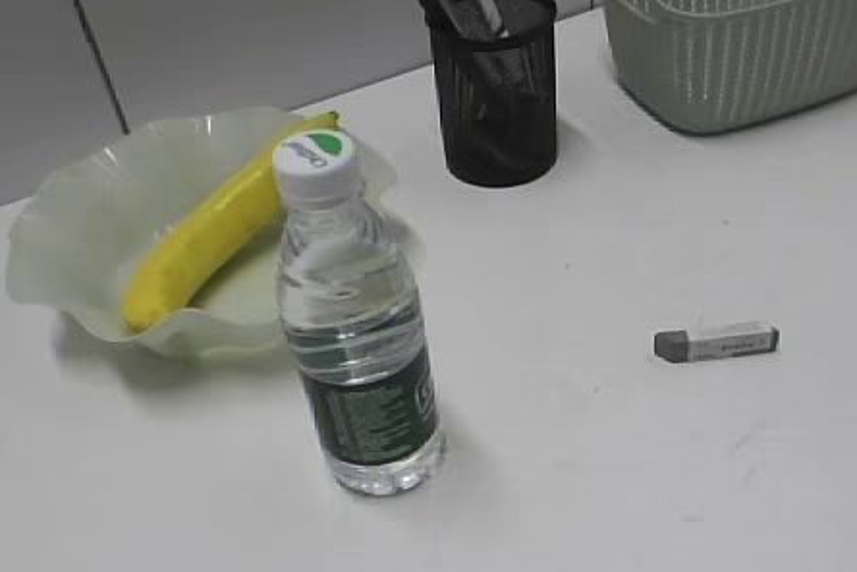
Is the bottle @ column 359, row 335 small enough across to fit a 2.8 inches opening?
Yes

What's the depth to the bottle @ column 359, row 335?
Roughly 15.0 inches

